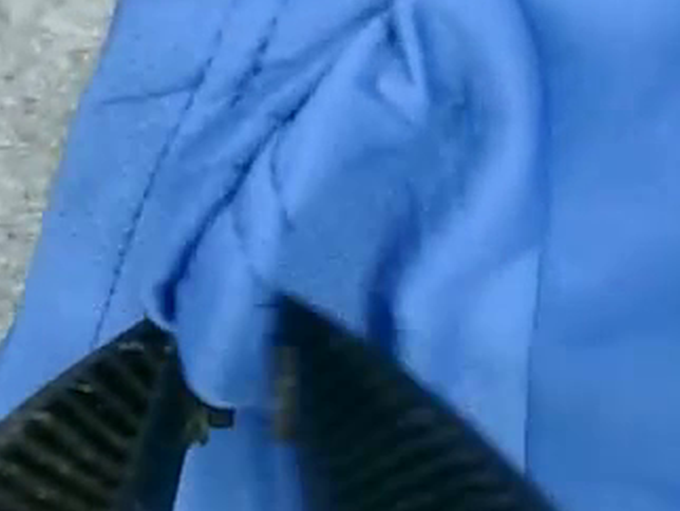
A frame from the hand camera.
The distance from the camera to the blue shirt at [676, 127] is 11.2cm.
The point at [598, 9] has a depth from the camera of 10.5cm.
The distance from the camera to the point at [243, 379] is 12.4cm.
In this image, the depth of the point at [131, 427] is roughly 10.6cm.
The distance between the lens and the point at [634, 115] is 11.1cm.
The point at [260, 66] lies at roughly 11.2cm from the camera.
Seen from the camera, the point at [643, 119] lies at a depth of 11.1cm.
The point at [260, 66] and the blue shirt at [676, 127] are 4.8cm apart.
